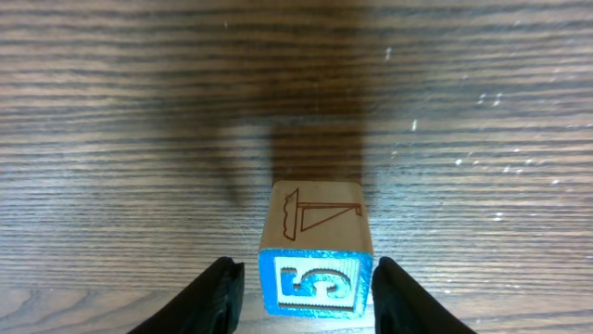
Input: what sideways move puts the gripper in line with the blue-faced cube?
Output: right: 0.6 cm
